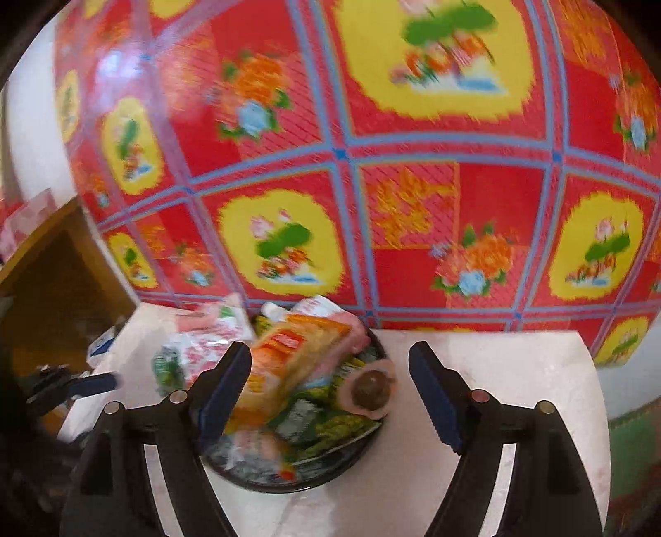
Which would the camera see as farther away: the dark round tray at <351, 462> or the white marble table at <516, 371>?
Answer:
white marble table
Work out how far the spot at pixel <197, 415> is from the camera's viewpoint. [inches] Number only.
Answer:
2.5
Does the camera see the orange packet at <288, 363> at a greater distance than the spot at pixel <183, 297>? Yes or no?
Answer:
No.
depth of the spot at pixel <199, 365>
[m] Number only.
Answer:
0.157
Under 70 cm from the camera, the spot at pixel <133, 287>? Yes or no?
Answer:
Yes.
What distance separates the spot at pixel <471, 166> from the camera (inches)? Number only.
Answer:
5.1
